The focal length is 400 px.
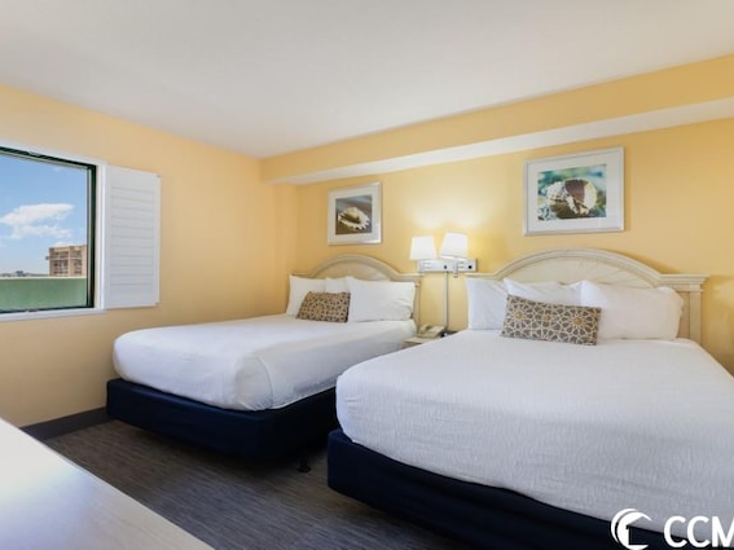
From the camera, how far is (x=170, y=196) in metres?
3.74

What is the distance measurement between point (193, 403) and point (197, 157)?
256 centimetres

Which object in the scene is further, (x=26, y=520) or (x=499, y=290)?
(x=499, y=290)

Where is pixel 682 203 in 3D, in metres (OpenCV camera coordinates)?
(2.28, -0.51, 2.89)

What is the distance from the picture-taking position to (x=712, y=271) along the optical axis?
280 cm

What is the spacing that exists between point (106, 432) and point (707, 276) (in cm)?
450

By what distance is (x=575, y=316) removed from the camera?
266 centimetres

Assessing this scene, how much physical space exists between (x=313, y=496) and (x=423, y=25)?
2595 millimetres

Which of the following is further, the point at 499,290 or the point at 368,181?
the point at 368,181

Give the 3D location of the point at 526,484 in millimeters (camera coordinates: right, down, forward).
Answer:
(571, 753, 1438)

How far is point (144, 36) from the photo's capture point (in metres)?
2.23

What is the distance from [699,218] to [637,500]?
2.44 m

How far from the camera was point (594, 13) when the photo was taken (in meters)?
2.02

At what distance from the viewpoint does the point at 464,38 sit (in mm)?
2236

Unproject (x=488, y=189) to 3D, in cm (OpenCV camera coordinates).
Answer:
(110, -77, 361)

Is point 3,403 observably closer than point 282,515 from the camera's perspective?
No

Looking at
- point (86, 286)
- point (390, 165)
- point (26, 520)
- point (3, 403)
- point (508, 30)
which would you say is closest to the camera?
point (26, 520)

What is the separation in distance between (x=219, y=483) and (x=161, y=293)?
6.52 feet

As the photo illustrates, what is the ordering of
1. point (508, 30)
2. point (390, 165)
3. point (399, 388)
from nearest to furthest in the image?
point (399, 388)
point (508, 30)
point (390, 165)

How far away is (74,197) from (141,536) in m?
3.50

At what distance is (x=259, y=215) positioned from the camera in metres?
4.62

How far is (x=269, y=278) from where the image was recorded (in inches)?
187

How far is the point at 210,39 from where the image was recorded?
2.26m
